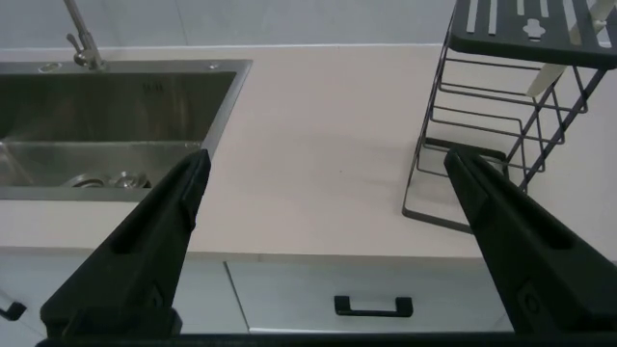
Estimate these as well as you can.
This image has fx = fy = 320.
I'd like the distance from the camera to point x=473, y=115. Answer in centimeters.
52.4cm.
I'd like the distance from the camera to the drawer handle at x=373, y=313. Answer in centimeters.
42.3cm.
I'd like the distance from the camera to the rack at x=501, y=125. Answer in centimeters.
50.0cm.
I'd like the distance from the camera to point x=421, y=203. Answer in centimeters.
38.0cm.
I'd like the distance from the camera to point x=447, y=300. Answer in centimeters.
41.5cm.
